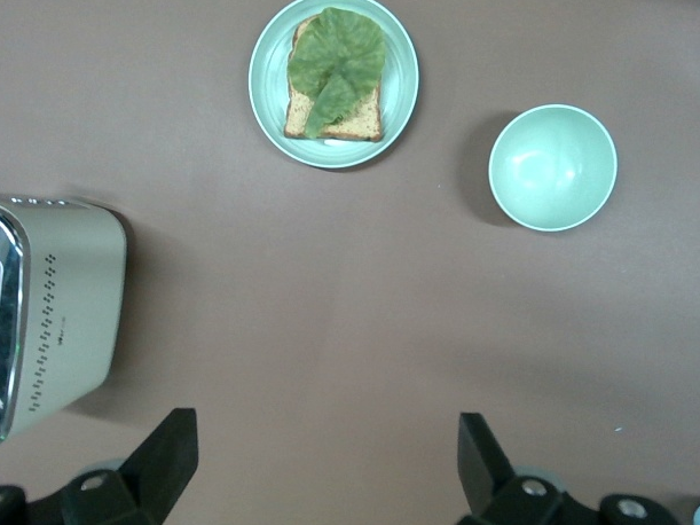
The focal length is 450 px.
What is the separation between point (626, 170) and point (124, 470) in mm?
579

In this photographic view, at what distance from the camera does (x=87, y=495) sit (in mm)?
100

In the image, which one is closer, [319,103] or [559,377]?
[319,103]

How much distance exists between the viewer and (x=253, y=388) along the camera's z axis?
1.933 feet

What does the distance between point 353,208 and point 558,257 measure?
0.26m

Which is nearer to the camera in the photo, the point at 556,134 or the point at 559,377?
the point at 556,134

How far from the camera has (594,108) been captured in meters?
0.51

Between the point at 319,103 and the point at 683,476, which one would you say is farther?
the point at 683,476

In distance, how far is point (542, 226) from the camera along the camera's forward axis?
492mm

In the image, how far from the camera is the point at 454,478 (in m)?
0.58

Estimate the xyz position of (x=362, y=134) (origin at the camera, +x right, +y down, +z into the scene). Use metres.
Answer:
(0.015, -0.148, 0.518)

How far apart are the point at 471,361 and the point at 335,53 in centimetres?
40.5

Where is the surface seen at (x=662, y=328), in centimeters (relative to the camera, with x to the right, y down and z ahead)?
(38.2, 8.1, 53.1)

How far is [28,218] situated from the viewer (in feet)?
1.41

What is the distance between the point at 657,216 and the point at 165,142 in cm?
60.8

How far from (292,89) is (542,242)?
35.0 centimetres

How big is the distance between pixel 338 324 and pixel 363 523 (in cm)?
27.8

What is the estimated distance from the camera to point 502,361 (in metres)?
0.55

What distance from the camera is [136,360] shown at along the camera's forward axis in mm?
601

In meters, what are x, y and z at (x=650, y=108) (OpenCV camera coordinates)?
(0.348, -0.179, 0.507)

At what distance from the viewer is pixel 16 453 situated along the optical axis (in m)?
0.63
